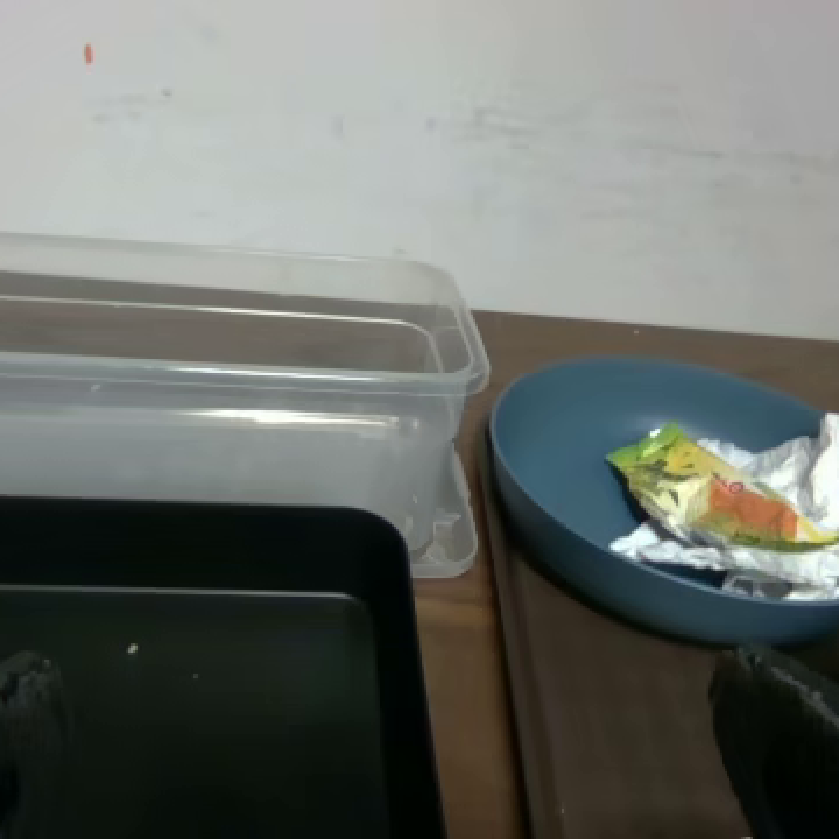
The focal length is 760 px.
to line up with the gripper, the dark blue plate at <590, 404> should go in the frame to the left.
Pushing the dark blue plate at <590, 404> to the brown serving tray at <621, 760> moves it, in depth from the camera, closer
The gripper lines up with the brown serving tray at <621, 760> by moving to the right.
